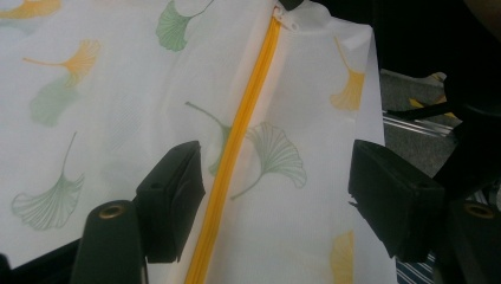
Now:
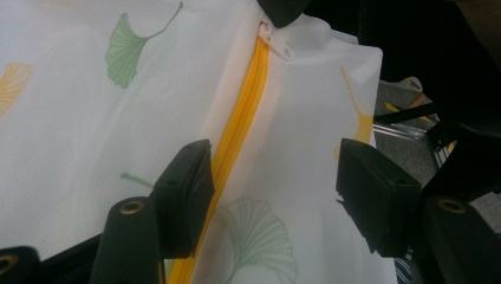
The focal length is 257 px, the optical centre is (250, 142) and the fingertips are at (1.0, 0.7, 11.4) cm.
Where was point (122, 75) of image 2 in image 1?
[172, 43]
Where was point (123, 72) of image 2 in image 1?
[172, 42]
